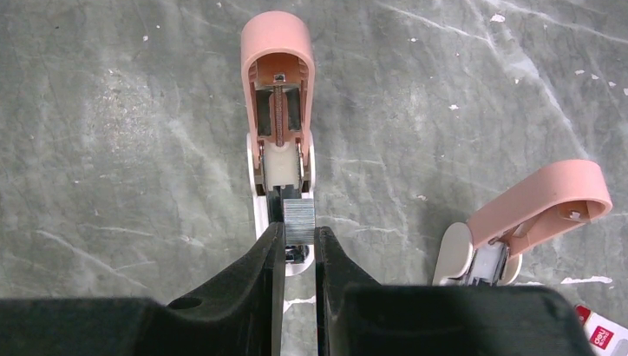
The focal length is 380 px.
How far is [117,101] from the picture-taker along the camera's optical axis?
0.168m

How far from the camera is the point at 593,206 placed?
0.127 meters

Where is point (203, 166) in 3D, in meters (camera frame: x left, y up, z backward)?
(0.051, 0.005, -0.174)

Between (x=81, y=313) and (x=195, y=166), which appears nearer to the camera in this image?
(x=81, y=313)

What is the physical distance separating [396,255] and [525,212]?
0.067m

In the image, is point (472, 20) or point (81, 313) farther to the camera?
point (472, 20)

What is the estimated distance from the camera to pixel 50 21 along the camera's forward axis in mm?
163

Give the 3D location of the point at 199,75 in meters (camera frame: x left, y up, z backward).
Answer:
(0.052, 0.046, -0.172)

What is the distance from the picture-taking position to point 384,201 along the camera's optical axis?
184mm

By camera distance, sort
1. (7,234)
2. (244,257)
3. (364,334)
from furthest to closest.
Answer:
1. (7,234)
2. (244,257)
3. (364,334)

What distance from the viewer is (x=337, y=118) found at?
0.179 metres

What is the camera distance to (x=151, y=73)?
169 millimetres

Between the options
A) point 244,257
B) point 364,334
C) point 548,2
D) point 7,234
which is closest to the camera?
point 364,334

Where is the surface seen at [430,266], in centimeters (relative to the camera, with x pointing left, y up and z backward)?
(-5.9, -4.5, -18.9)

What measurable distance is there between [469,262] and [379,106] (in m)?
0.082

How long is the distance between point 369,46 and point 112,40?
11.6 centimetres

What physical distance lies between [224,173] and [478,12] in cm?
14.6

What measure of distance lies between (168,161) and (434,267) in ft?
0.456

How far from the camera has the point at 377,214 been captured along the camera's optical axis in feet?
0.605

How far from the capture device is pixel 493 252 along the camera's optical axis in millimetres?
170

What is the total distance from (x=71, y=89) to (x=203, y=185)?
7.1 centimetres

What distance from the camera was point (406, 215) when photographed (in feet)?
0.610
